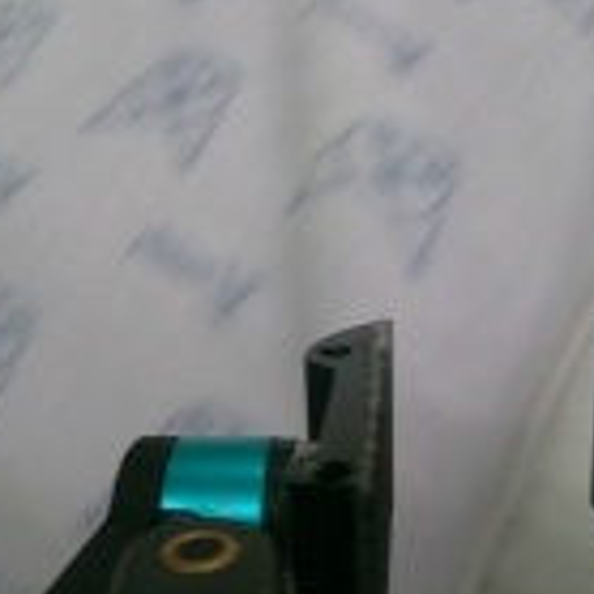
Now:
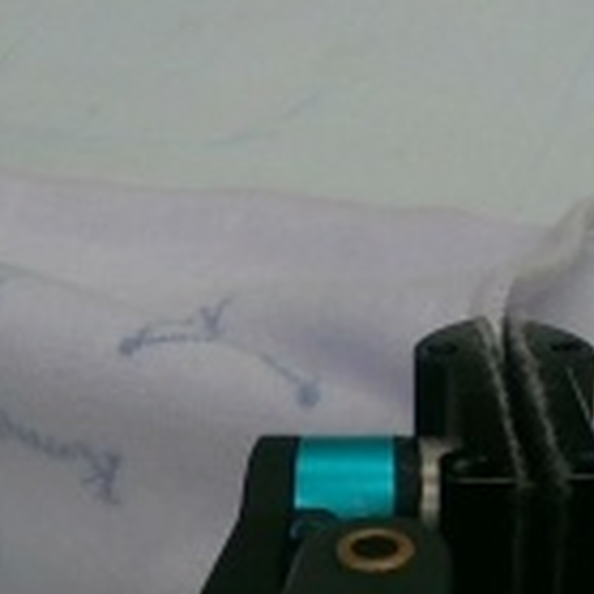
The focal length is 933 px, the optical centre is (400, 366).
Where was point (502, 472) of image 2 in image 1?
on the gripper
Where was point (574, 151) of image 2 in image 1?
out of view
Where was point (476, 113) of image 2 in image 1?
out of view
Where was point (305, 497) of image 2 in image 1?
on the gripper
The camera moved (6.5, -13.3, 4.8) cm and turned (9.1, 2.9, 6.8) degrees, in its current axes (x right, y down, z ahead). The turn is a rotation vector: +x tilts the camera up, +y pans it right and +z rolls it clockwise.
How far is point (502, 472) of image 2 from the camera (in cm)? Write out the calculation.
Same point in image 1: it moves with the camera, so can't triangulate
Depth ≈ 8.3 cm
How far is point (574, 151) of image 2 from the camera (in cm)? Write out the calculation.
Same point in image 1: out of view, so can't triangulate
Depth ≈ 22.7 cm
